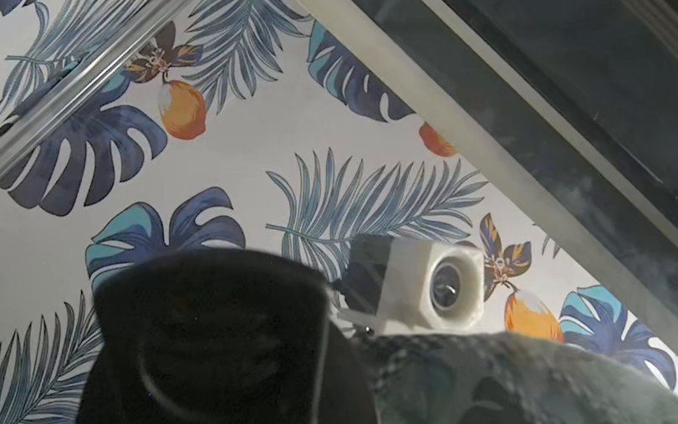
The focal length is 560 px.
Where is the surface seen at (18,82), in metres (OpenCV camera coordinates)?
(-0.402, -0.153, 0.635)

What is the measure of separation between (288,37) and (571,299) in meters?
0.545

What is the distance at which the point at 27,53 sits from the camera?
0.609 m

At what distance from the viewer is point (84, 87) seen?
0.741 meters

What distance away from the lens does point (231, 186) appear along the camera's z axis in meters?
0.787

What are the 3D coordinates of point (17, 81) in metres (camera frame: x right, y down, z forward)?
(-0.403, -0.154, 0.635)

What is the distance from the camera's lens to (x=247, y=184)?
2.606 ft

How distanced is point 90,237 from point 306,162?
0.323m

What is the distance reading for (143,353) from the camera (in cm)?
8.3

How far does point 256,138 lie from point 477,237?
0.347 meters

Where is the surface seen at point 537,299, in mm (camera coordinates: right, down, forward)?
(266, 114, 865)

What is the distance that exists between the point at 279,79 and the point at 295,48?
56 mm

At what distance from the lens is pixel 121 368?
82 millimetres

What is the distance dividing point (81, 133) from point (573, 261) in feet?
2.395

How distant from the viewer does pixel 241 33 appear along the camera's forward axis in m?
0.843

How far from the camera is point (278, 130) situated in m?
0.825

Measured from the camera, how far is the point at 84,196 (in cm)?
72.4

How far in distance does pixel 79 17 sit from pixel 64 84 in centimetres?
11.1
